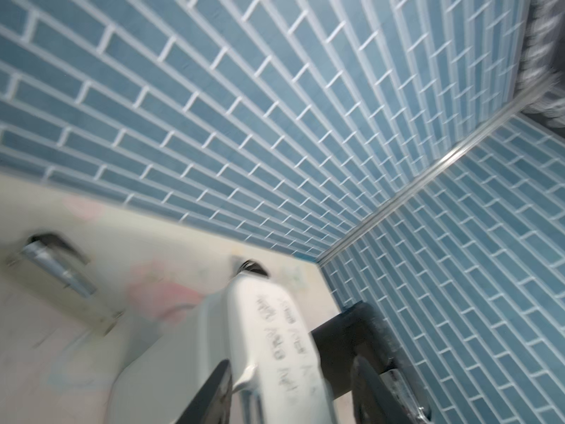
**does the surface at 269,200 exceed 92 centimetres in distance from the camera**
no

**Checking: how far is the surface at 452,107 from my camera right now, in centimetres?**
~67.5 centimetres

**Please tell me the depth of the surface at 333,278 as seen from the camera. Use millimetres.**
~1001 millimetres

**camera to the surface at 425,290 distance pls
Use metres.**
~0.777 metres

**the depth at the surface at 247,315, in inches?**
~7.6 inches

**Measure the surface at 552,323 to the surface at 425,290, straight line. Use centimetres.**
~29.8 centimetres

